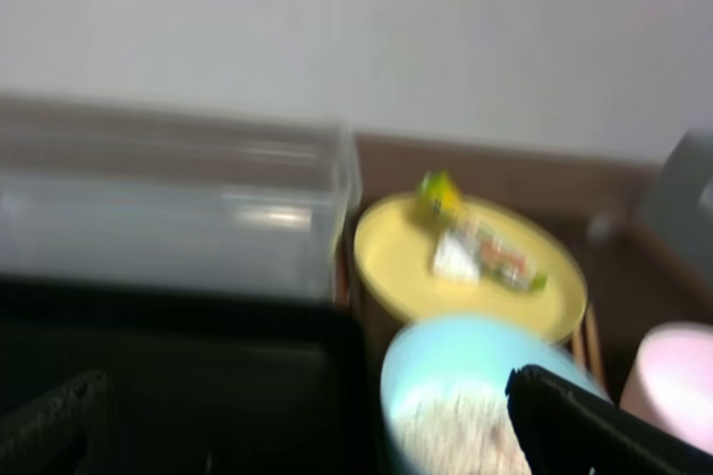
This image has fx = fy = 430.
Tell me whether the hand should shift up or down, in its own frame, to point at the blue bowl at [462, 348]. down
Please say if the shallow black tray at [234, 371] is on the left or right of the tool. left
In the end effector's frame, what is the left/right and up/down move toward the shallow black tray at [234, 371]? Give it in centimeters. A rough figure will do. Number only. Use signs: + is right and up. -5, -12
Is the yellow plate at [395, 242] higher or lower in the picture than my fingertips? higher
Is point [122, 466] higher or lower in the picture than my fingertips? lower
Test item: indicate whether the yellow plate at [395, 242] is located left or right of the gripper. right
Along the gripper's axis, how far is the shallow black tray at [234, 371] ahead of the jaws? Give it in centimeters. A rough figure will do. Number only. 13
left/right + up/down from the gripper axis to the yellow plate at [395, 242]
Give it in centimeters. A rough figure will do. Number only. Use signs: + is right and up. 8, -10
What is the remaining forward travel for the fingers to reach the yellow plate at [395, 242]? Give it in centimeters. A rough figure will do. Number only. 28
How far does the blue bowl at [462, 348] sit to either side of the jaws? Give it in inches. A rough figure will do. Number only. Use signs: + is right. 4
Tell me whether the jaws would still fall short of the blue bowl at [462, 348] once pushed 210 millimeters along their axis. no
